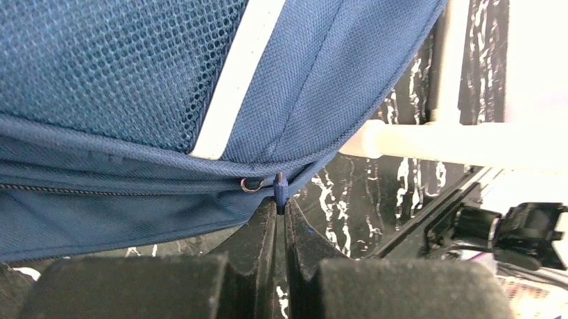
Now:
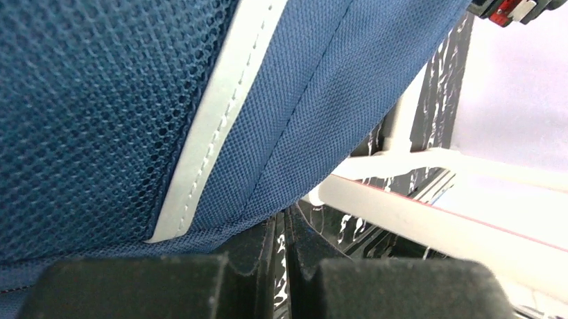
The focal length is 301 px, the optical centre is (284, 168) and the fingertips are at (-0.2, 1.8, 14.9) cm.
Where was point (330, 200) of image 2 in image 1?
[389, 150]
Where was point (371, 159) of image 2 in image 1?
[419, 127]
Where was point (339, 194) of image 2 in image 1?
[398, 145]
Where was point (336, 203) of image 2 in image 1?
[396, 153]
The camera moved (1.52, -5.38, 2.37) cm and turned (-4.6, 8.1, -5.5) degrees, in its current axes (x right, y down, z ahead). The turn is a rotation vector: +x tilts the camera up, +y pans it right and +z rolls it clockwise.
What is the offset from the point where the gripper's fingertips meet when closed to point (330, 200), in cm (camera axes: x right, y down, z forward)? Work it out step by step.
Same point in image 1: (389, 150)
Lens distortion: small
Corrected for the turn = (389, 150) rotated by (4.6, -8.1, 5.5) degrees = (346, 135)
Shift in y = 135 - 200 = -65 px
Pixels from centre = 135 - 168 = -33 px
Depth = (focal length × move down - pixels from centre × move ahead) / shift = (301 × (-5.38) - (-33) × 2.37) / (-65) = (-1619.38 - (-78.21)) / (-65) = -1541.17 / (-65) = 23.7 cm
Right of the camera = (x - centre x) × depth / focal length = (330 - 284) × 23.7 / 301 = 3.6 cm
Down from the camera = (y - centre y) × depth / focal length = (200 - 168) × 23.7 / 301 = 2.5 cm
Offset = (right, down, depth) - fingertips = (3.6, 2.5, 23.7) - (-0.2, 1.8, 14.9) = (3.8, 0.7, 8.8) cm
Between the fingers? no
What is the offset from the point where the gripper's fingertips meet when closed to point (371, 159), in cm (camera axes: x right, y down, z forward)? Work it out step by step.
Same point in image 1: (419, 127)
Lens distortion: small
Corrected for the turn = (419, 127) rotated by (4.6, -8.1, 5.5) degrees = (376, 116)
Shift in y = 116 - 159 = -43 px
Pixels from centre = 116 - 168 = -52 px
Depth = (focal length × move down - pixels from centre × move ahead) / shift = (301 × (-5.38) - (-52) × 2.37) / (-43) = (-1619.38 - (-123.24)) / (-43) = -1496.14 / (-43) = 34.8 cm
Right of the camera = (x - centre x) × depth / focal length = (371 - 284) × 34.8 / 301 = 10.1 cm
Down from the camera = (y - centre y) × depth / focal length = (159 - 168) × 34.8 / 301 = -1.0 cm
Offset = (right, down, depth) - fingertips = (10.1, -1.0, 34.8) - (-0.2, 1.8, 14.9) = (10.3, -2.8, 19.9) cm
Between the fingers? no
